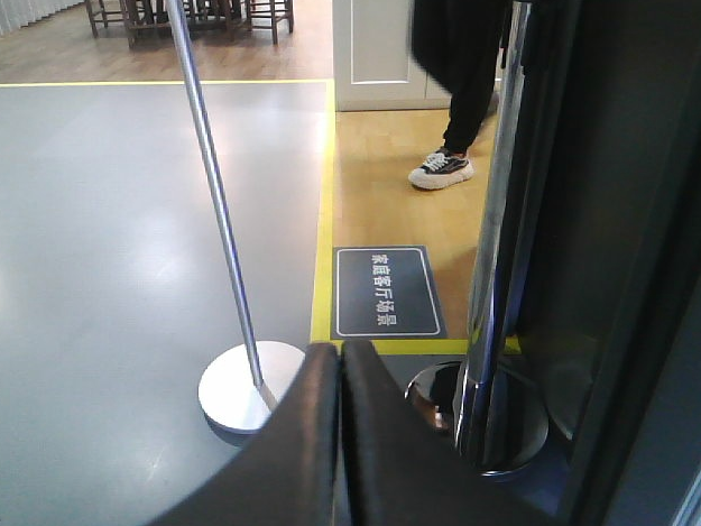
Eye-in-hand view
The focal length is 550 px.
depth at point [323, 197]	7.0 ft
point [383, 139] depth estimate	8.6 ft
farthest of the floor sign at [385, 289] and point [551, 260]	The floor sign at [385, 289]
